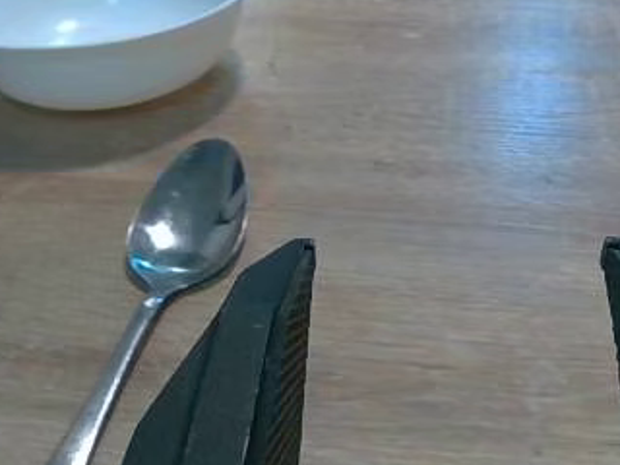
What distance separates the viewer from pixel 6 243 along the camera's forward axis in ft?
0.908

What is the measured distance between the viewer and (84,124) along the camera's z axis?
0.335m

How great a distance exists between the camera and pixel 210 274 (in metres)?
0.251

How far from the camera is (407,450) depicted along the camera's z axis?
0.647 ft

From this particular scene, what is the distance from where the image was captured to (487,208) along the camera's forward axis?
0.272 meters

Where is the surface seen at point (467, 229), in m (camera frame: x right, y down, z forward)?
(0.055, -0.001, 0.264)

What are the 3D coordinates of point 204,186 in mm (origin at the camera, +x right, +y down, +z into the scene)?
(-36, -16, 277)

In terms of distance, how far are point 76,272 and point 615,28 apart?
29.3cm

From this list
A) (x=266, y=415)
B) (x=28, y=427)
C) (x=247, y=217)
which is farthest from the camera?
(x=247, y=217)

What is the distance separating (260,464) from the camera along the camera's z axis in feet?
0.235

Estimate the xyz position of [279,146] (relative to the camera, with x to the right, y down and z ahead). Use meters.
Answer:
(-0.011, -0.034, 0.312)

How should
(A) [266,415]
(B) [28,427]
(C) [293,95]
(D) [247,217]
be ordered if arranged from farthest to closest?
(C) [293,95] → (D) [247,217] → (B) [28,427] → (A) [266,415]

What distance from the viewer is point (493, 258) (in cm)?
25.0

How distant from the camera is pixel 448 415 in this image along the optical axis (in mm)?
204

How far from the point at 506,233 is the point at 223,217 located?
0.316 feet

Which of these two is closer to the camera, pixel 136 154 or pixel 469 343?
pixel 469 343

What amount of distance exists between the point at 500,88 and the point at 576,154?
0.060 m

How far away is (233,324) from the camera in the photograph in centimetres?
8.5

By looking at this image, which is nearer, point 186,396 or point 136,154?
point 186,396

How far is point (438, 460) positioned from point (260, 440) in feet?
0.434

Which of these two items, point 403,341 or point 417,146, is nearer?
point 403,341

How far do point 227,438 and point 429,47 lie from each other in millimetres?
334

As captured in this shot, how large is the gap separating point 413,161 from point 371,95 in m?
0.057
